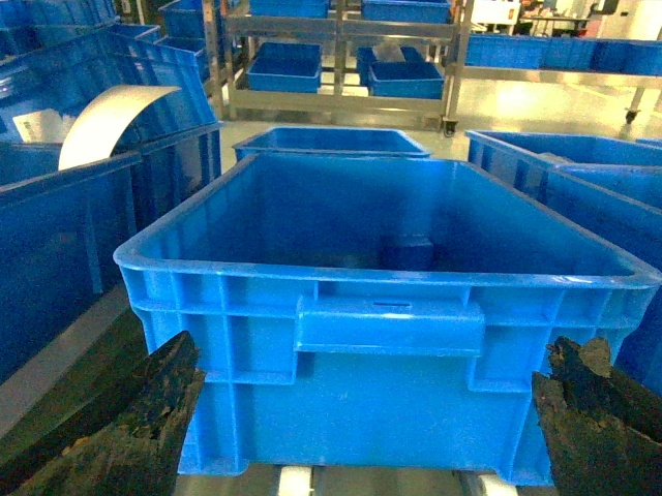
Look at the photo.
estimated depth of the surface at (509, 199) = 434 millimetres
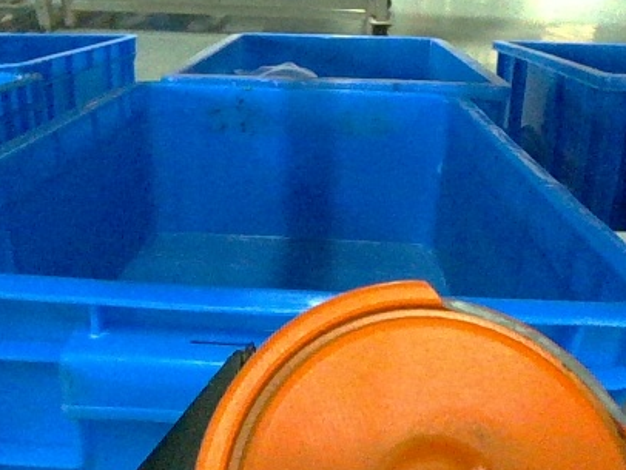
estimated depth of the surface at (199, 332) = 208 millimetres
